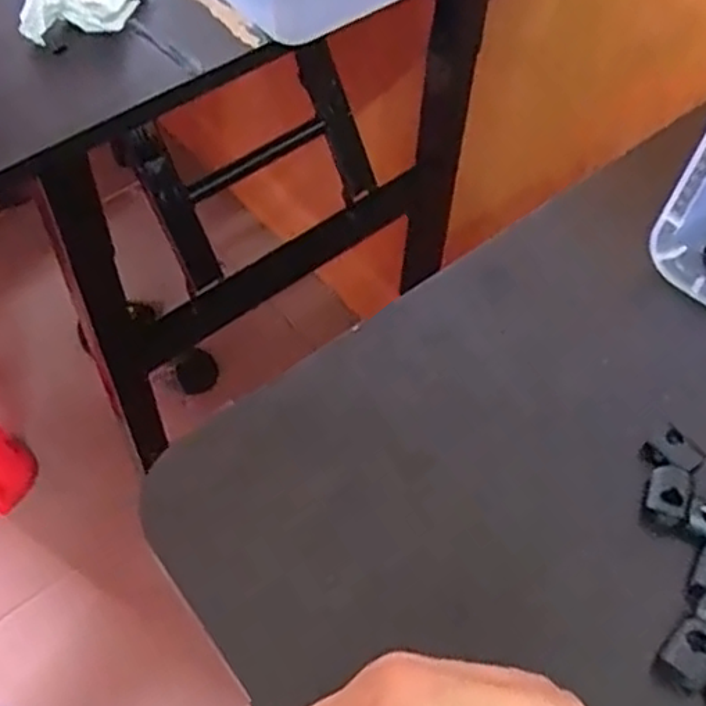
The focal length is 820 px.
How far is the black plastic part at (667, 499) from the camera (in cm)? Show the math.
Edges: (669, 465), (669, 525)
True span ≈ 2.3 cm
Span in pixels = 525 - 465 = 60 px
Distance = focal length * true span / span in pixels = 820 * 2.3 / 60 = 31.4 cm
